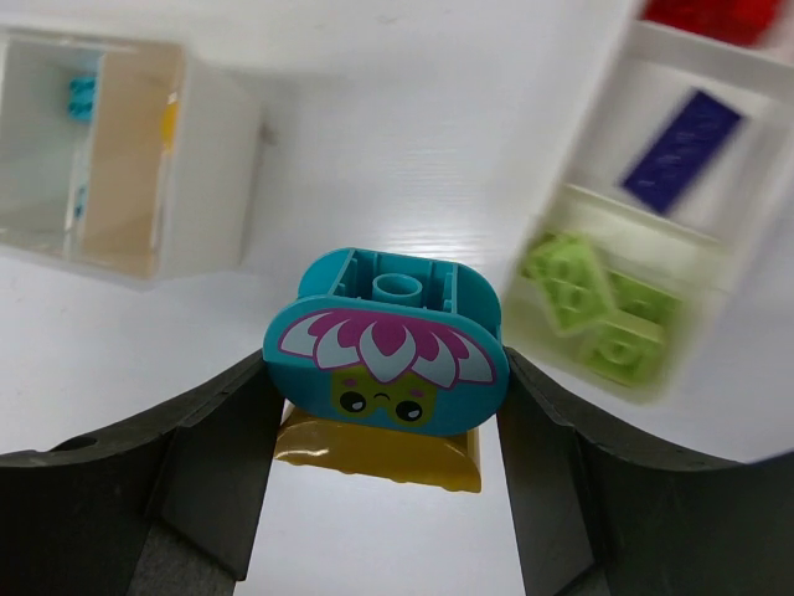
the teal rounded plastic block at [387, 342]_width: 5.8 cm
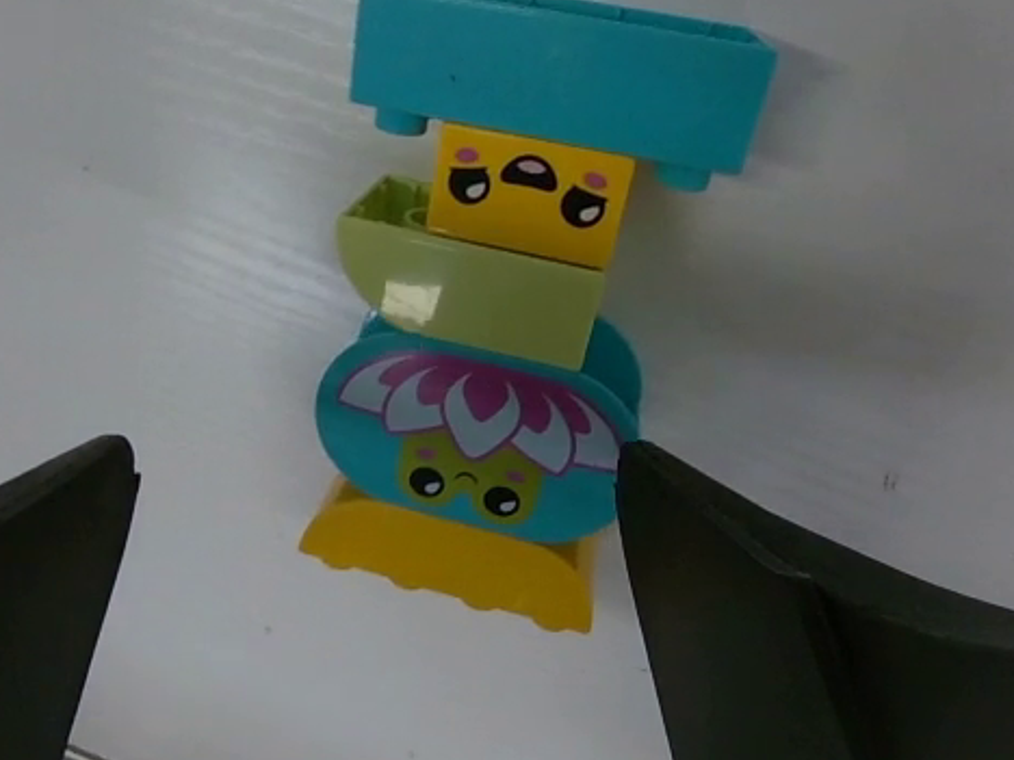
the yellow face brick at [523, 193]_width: 1.8 cm
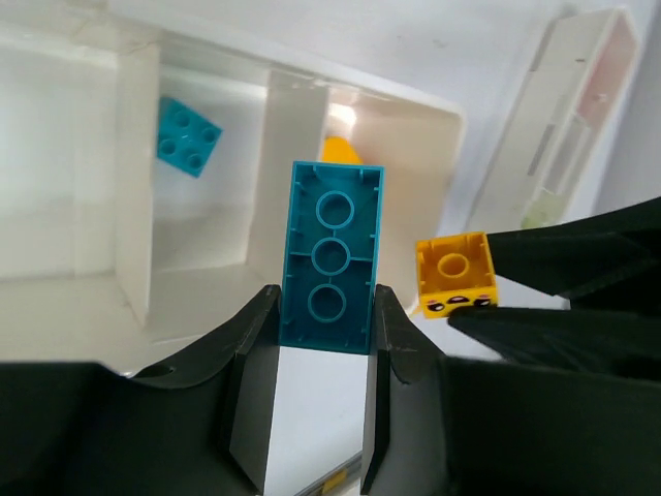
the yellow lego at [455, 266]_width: 3.1 cm
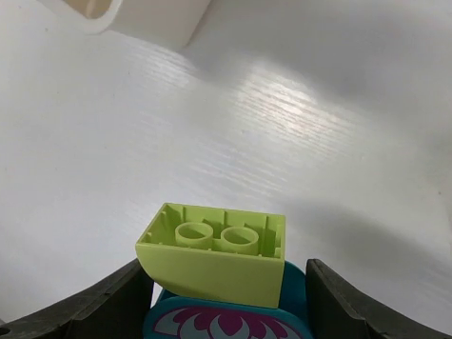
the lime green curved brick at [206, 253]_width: 3.3 cm
